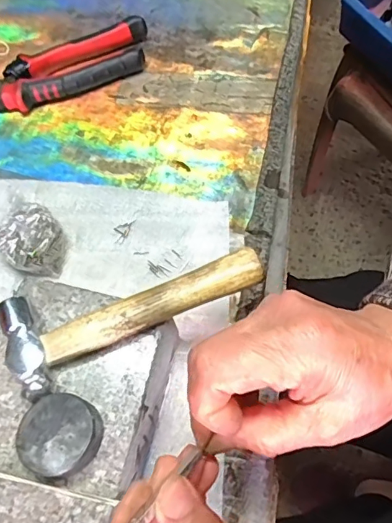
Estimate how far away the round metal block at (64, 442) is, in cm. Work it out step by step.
Edge pixels: (58, 391), (58, 481)
Physical span ~ 4.7 cm
Span in pixels = 481 - 391 = 90 px
Focal length ~ 480 px
Distance from the camera = focal length * physical span / span in pixels = 480 * 4.7 / 90 = 25.1 cm
